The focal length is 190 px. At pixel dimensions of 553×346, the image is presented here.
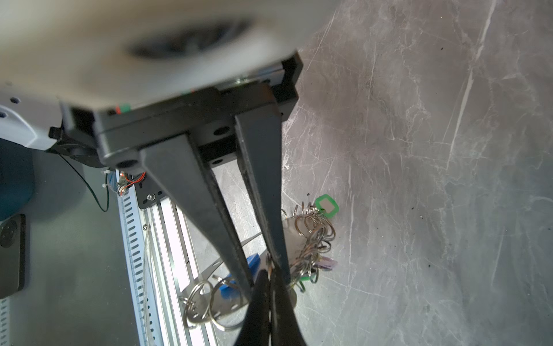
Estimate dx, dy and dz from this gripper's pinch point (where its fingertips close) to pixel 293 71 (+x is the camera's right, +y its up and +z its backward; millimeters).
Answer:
(13, 95, -3)

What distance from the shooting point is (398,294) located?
23.5 cm

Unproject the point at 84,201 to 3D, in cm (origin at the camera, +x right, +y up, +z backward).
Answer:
(-39.0, -6.7, -40.8)

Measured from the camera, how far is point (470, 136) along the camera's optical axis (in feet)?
0.807

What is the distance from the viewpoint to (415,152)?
259 millimetres

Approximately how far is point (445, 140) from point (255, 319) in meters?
0.310

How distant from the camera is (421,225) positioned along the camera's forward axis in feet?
0.794

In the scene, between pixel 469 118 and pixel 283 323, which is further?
pixel 469 118

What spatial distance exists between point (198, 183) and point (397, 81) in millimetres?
321

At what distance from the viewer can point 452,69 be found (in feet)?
0.872

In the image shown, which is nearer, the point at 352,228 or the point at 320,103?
the point at 352,228

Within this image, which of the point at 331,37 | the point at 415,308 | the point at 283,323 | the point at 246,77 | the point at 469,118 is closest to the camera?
the point at 283,323

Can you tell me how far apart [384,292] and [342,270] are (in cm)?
5.2

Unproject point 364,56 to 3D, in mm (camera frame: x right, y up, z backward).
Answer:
(147, 163, -303)

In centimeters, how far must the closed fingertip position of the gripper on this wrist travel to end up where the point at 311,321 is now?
22.0

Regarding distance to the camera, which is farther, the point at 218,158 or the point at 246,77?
the point at 218,158

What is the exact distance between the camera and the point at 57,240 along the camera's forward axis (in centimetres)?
40.8

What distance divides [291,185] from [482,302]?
245mm

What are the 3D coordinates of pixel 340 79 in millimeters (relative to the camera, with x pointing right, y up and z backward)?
(112, 130, -307)

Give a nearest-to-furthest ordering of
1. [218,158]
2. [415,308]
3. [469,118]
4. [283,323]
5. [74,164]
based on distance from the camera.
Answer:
[283,323] → [218,158] → [415,308] → [469,118] → [74,164]

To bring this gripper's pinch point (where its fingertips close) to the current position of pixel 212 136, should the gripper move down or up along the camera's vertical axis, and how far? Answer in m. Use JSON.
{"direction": "up", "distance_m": 0.063}

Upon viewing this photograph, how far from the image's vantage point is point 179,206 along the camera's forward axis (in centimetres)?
7.7

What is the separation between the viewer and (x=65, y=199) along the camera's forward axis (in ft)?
1.391

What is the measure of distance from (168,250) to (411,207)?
0.377m

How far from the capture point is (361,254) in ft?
0.834

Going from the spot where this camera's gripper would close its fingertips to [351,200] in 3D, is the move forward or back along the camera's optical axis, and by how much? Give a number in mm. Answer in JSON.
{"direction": "forward", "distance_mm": 175}

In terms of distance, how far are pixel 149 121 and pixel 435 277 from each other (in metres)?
0.318
